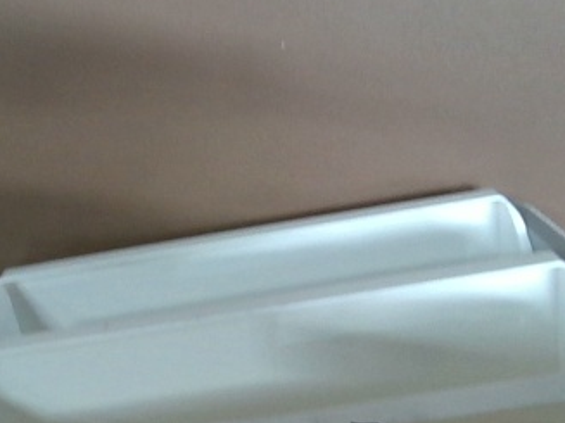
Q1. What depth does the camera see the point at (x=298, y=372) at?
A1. 10.4 inches

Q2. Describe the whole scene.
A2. A plain brownish surface fills the upper part of the view, with soft shadows across it. Below it is a white object with long, tray-like recesses that run at a slight slant, and a bit of grey shows at the right edge. The image is rather blurry.

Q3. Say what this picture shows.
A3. A blurry close-up shows a white object with long, recessed sections in front of a plain brown surface.

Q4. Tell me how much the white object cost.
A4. I can't tell what the white object cost from a photo.

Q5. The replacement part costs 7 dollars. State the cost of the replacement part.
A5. The replacement part costs 7 dollars.

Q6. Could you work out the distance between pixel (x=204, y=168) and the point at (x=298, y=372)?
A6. 4.4 inches

